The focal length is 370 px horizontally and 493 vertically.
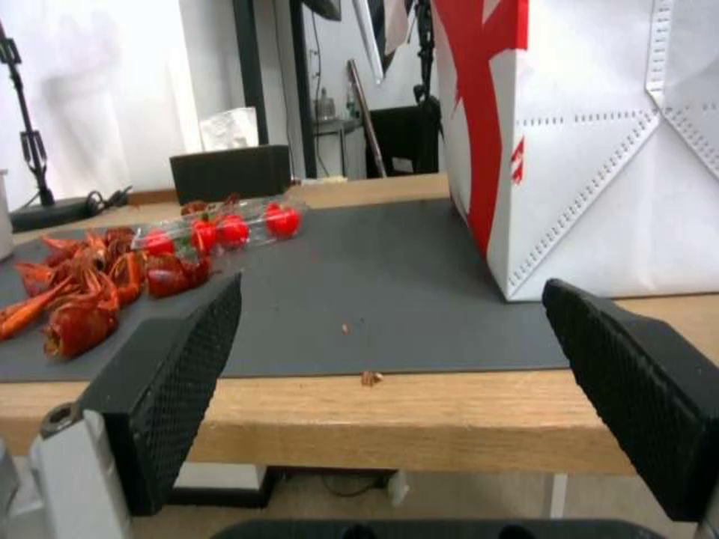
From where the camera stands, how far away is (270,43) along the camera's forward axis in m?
1.131

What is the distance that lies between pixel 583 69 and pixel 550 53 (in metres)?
0.022

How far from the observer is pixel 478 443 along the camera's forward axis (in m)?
0.174

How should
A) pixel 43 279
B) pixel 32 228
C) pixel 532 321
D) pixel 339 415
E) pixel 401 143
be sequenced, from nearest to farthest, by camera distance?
pixel 339 415, pixel 532 321, pixel 43 279, pixel 32 228, pixel 401 143

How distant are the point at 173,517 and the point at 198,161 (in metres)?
0.959

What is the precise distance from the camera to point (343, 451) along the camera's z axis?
7.45 inches

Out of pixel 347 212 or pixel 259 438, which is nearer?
pixel 259 438

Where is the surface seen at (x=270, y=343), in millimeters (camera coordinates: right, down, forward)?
(-67, 39, 258)

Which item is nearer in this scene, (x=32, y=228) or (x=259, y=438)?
(x=259, y=438)

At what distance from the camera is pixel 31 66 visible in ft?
2.739

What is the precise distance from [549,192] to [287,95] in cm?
118.6

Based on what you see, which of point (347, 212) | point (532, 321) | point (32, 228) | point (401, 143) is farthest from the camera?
point (401, 143)

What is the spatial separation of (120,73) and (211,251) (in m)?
0.615

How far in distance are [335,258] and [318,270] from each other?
0.100 feet

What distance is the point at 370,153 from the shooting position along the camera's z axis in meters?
2.700

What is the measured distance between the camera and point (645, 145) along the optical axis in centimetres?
23.0

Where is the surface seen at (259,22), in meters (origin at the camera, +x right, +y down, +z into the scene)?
(-0.308, -0.546, 1.045)

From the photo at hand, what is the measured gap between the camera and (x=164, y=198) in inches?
32.69

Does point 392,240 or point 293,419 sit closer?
point 293,419

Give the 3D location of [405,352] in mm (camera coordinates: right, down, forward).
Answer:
(26, 38, 229)

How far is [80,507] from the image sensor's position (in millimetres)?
61

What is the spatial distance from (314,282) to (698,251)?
286mm

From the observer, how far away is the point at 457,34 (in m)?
0.315
